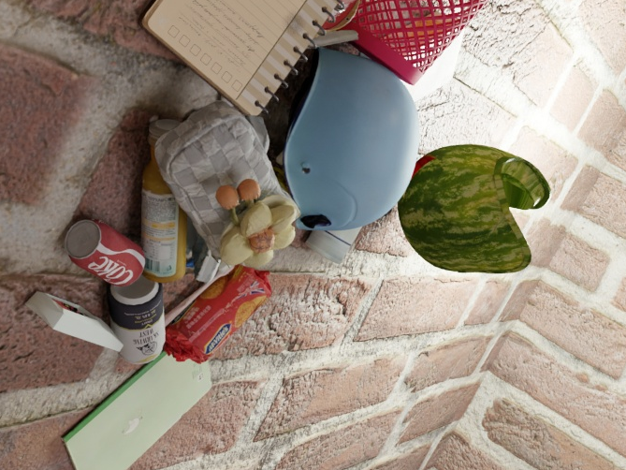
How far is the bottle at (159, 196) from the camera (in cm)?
96.5
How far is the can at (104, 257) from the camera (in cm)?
93.4
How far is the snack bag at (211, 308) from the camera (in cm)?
117.6
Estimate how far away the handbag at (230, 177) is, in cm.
90.2
